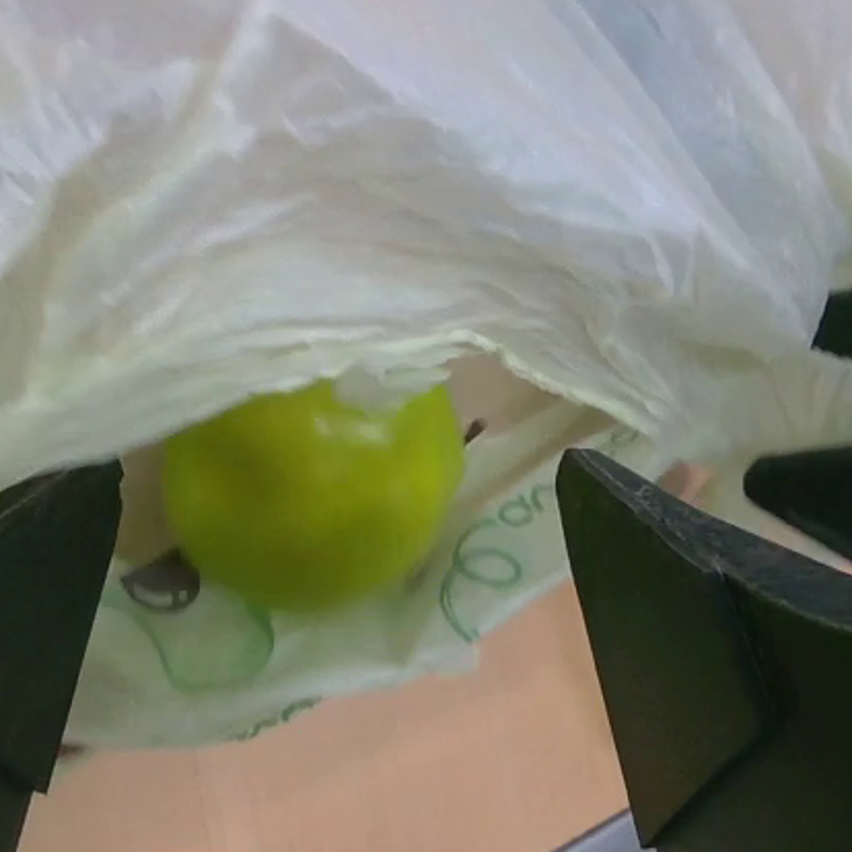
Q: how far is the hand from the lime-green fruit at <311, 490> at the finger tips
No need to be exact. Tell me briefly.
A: approx 3 cm
